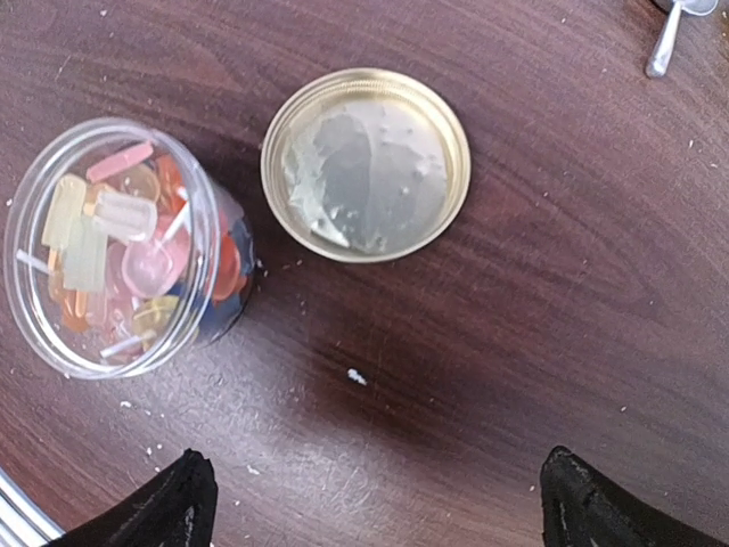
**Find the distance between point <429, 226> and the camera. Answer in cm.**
Point <429, 226> sits about 15.8 centimeters away.

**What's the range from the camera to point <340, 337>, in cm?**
Depth: 15.6 centimeters.

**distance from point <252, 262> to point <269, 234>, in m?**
Roughly 0.014 meters in a straight line.

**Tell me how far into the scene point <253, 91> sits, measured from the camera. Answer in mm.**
164 millimeters or so.

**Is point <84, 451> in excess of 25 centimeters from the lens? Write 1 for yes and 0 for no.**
0

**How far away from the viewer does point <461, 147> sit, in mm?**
Its depth is about 153 millimeters.

